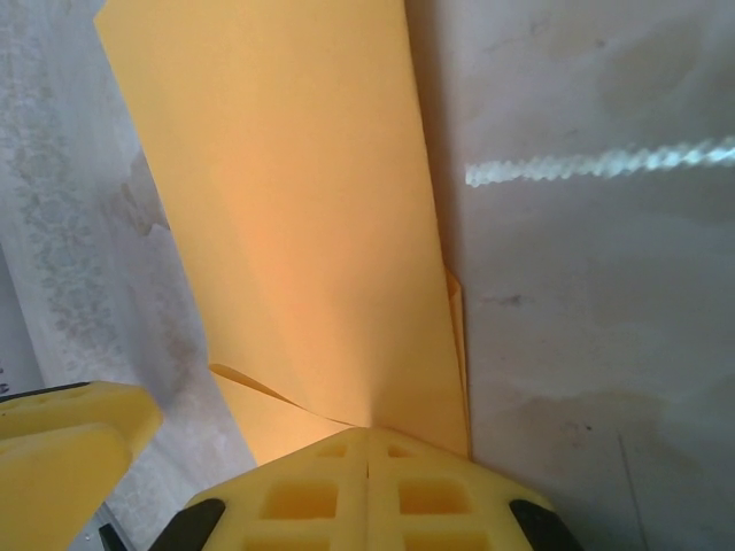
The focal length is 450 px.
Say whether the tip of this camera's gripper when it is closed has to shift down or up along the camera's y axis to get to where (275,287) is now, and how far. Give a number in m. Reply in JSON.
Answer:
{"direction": "up", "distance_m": 0.034}

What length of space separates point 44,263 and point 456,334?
13.96 inches

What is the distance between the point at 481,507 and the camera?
0.202 ft

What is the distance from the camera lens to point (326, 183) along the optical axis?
80 millimetres

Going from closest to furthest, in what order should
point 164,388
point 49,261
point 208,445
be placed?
point 208,445 < point 164,388 < point 49,261

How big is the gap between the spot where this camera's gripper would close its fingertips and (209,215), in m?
0.069

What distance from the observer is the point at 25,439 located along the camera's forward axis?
11.9 centimetres

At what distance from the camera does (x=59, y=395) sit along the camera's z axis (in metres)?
0.153

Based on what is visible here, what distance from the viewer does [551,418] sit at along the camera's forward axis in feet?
0.200

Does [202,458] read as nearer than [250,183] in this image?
No

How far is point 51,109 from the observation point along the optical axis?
20.4 cm

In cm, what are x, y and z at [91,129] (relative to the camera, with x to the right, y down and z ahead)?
(-10.5, -5.7, 16.9)

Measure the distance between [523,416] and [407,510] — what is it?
0.024 metres

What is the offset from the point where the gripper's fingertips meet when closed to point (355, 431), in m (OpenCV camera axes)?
(-0.003, -0.006, -0.006)

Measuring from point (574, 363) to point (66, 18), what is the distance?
199 millimetres

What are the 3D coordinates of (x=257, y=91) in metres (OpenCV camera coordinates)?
(-0.021, -0.036, 0.086)

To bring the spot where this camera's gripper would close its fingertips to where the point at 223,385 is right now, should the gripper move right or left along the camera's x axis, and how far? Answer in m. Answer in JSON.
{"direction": "left", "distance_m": 0.045}

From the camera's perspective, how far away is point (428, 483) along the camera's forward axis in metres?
0.070

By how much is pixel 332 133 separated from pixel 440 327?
0.120ft

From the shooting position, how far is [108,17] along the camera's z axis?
0.410ft

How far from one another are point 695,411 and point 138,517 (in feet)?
1.169

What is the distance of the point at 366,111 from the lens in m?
0.069

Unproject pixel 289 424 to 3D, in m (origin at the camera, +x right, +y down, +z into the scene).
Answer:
(-0.020, 0.036, 0.114)

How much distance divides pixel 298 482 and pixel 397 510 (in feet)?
0.057

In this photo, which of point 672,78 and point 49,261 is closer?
point 672,78

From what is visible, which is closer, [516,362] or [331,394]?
[516,362]

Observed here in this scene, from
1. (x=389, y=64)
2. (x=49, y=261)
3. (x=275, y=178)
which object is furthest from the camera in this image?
(x=49, y=261)
